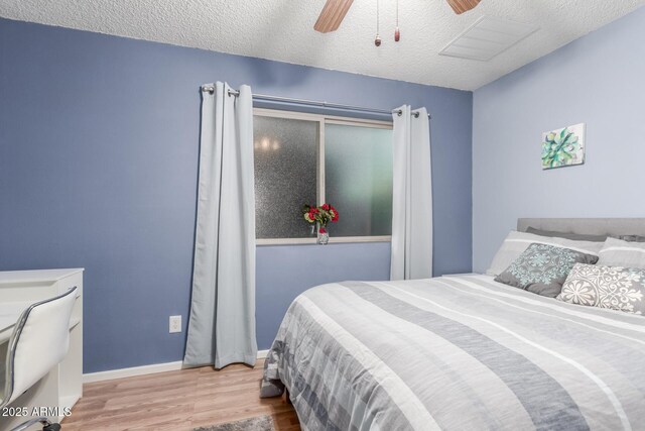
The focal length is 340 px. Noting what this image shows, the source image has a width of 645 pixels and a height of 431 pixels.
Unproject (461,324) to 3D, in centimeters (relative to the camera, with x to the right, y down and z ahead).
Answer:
(55, 43, 134)

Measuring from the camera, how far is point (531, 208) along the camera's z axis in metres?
2.88

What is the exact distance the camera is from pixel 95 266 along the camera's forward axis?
245cm

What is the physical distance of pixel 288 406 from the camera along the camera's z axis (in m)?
2.05

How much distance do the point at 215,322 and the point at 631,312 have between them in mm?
2574

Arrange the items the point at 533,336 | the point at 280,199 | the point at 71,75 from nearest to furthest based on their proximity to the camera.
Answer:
the point at 533,336 < the point at 71,75 < the point at 280,199

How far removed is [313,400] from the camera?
147 centimetres

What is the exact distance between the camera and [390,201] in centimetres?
353

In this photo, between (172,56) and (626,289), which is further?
(172,56)

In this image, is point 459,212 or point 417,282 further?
point 459,212

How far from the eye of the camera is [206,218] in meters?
2.64

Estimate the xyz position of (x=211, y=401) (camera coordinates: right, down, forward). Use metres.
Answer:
(-0.71, 1.18, 2.15)

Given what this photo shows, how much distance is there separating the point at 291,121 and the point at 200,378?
2258 mm

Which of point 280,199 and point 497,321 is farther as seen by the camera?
point 280,199

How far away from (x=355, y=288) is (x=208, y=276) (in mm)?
1240

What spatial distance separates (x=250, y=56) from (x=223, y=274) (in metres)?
1.80

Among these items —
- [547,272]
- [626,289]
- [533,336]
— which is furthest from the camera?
[547,272]

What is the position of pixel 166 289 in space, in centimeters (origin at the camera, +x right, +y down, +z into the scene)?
(-120, 57, 262)

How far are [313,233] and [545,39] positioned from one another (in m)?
2.38

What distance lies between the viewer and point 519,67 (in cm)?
299

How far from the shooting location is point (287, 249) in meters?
2.95

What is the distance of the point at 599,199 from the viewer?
2371 millimetres

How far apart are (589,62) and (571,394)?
2.51 metres
